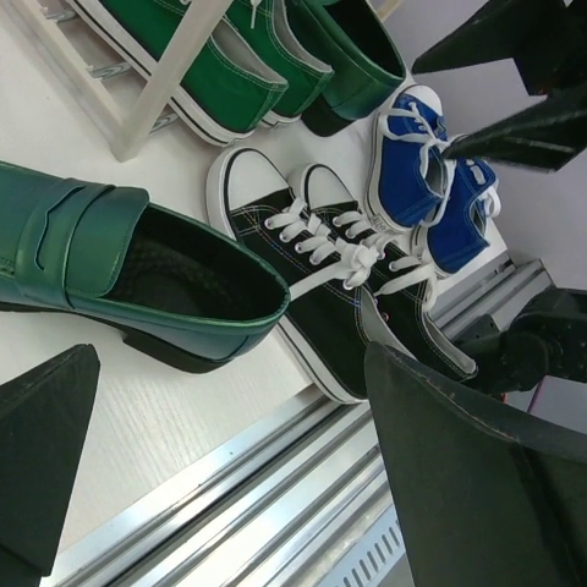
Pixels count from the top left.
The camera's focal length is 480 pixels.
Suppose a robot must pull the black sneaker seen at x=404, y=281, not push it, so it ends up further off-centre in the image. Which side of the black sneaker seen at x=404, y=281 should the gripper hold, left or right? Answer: right
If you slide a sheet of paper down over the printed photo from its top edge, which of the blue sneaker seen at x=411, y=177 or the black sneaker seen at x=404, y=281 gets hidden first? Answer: the blue sneaker
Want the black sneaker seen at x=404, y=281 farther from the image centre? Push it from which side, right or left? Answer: left
